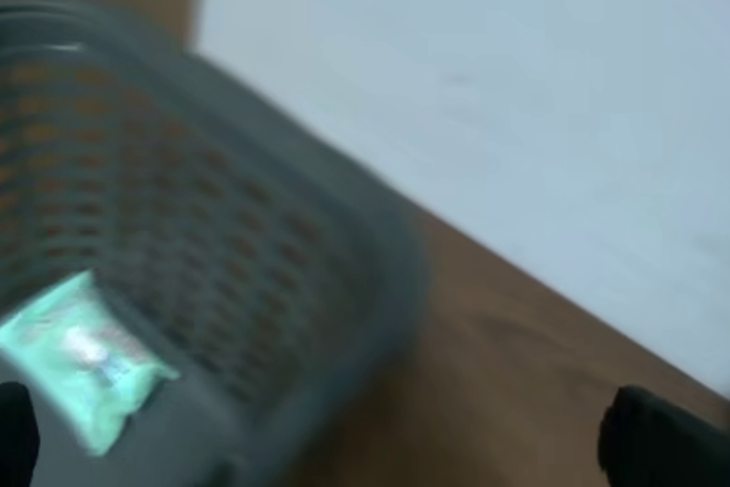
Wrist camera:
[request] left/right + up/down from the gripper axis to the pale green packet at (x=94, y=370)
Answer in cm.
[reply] 17.7 cm to the left, 25.0 cm down
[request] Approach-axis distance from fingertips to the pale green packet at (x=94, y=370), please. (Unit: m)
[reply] 0.296 m
